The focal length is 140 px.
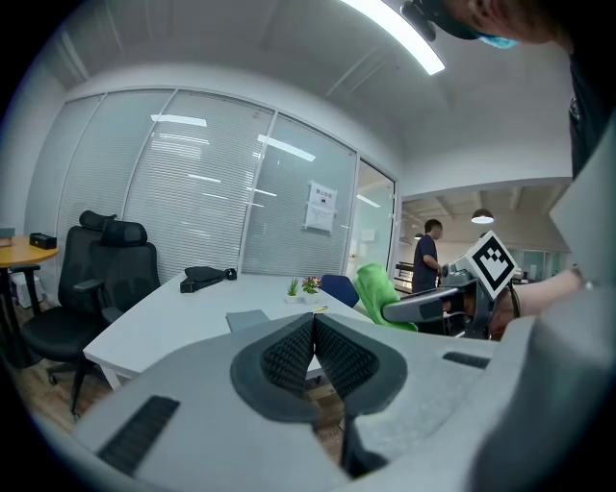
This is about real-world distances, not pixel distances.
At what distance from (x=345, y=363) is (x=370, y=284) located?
0.14 m

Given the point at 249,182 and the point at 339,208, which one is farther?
the point at 339,208

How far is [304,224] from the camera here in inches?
54.54

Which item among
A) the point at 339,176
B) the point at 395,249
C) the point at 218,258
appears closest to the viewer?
the point at 218,258

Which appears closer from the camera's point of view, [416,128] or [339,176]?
[339,176]

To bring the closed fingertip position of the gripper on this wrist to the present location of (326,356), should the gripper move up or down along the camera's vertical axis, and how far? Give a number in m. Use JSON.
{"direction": "down", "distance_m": 0.026}

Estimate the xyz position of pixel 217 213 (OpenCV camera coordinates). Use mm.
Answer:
(-737, -239, 1022)

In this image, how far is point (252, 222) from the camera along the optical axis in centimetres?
116.7

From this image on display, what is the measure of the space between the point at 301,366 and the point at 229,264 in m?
1.20

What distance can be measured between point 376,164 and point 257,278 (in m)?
2.11

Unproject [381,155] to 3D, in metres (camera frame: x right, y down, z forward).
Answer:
(1.102, -1.373, 1.899)

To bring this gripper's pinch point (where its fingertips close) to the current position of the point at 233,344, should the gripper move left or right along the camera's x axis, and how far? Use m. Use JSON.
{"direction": "left", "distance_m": 0.045}

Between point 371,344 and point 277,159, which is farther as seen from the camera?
point 277,159

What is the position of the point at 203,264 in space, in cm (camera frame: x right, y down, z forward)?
(-84.1, 16.6, 98.9)

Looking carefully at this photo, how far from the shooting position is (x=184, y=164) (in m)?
0.86

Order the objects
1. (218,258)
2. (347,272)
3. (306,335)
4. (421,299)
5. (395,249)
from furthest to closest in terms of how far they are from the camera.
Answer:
(395,249), (347,272), (218,258), (421,299), (306,335)

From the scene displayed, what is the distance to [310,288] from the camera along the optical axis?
0.72 metres

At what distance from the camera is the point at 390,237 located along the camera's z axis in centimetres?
214.8

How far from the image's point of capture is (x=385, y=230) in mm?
2123

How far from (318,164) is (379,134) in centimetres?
149.1

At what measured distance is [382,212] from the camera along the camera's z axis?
209.2 centimetres

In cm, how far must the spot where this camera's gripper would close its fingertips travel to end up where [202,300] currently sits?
68.7

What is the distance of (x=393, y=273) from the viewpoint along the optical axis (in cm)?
208.1

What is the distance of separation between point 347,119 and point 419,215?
217.8cm

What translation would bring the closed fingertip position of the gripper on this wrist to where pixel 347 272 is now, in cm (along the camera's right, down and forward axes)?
(49.0, 32.4, 174.4)

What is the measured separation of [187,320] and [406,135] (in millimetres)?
3785

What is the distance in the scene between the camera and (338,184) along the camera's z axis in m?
1.54
